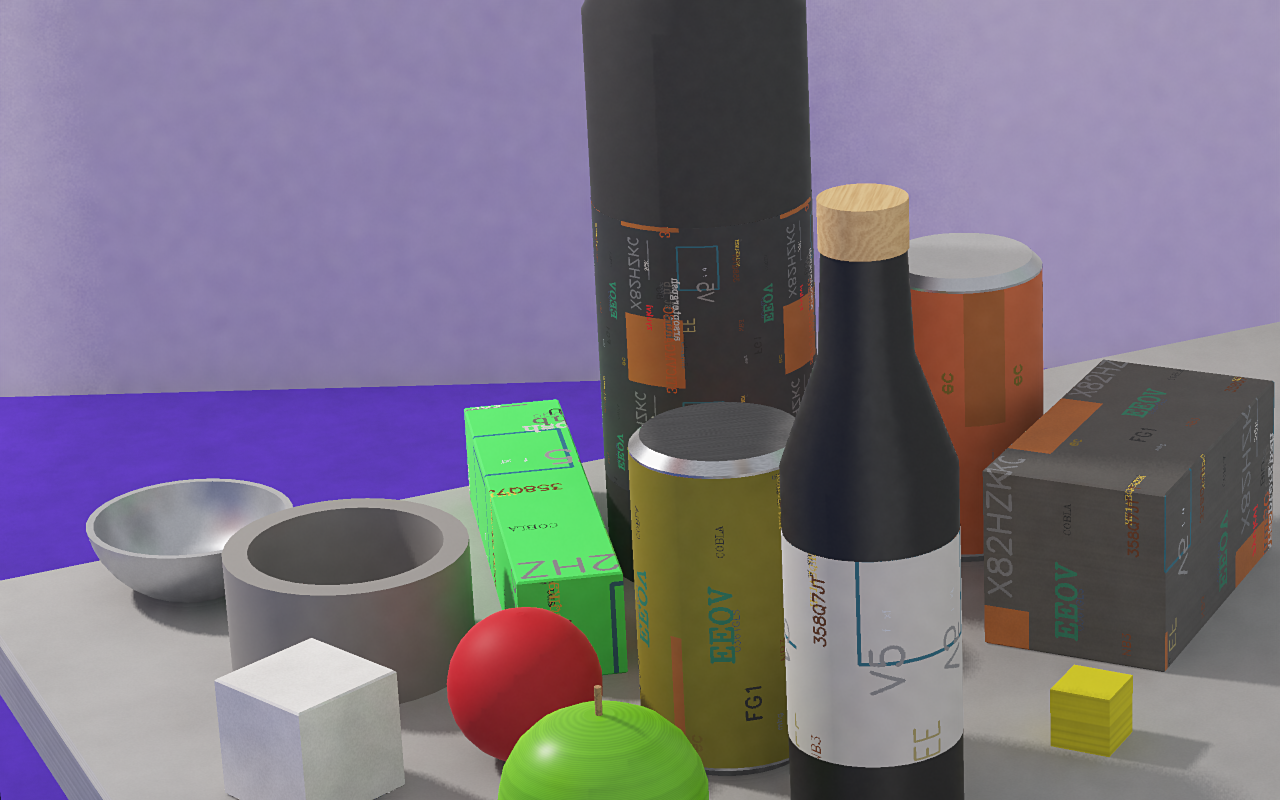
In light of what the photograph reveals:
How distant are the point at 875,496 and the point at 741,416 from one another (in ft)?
0.419

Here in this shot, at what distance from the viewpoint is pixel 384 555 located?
1.431 meters

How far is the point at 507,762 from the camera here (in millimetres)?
1206

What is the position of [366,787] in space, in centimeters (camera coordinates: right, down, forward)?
(-9.8, 13.8, 128.7)

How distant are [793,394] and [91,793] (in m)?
0.320

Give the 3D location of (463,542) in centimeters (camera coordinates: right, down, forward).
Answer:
(-6.8, 5.5, 138.7)

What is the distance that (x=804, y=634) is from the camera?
47.45 inches

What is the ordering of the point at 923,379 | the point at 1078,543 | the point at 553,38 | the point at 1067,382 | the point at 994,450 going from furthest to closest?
the point at 553,38 > the point at 1067,382 > the point at 994,450 > the point at 1078,543 > the point at 923,379

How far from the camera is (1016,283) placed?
4.686 feet

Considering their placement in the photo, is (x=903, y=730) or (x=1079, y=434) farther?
(x=1079, y=434)

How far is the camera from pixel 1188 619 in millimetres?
1379

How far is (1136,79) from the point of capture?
418.0 centimetres

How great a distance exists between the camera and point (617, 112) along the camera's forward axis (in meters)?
1.390

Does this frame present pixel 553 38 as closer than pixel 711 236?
No

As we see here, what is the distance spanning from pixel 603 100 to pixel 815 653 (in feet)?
0.941

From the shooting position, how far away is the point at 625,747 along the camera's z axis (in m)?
1.184

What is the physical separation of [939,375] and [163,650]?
326 millimetres
